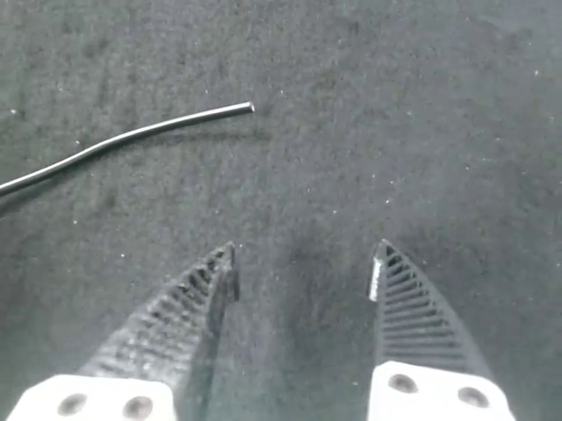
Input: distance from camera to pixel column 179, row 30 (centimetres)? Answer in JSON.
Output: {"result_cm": 17.6}
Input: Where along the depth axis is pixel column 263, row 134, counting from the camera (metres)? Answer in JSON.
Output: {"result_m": 0.164}
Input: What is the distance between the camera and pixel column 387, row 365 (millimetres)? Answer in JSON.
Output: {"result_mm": 80}
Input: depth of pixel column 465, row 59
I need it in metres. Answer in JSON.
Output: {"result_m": 0.168}
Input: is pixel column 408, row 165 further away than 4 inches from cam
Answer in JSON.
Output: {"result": true}
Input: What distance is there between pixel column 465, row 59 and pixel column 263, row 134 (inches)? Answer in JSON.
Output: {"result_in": 3.6}
